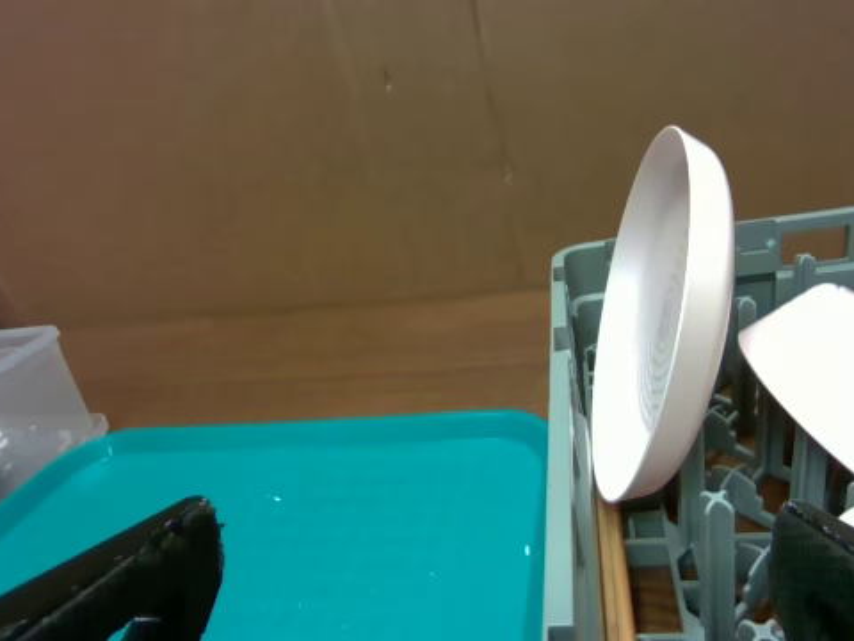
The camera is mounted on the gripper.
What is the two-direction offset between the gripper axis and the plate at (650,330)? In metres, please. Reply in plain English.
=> To center the plate at (650,330) on the tool axis, the gripper moves 0.090 metres right and 0.075 metres down.
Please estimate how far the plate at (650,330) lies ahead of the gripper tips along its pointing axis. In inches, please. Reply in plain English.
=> Only counting the approach direction, the plate at (650,330) is forward of the fingertip plane by 9.1 inches.
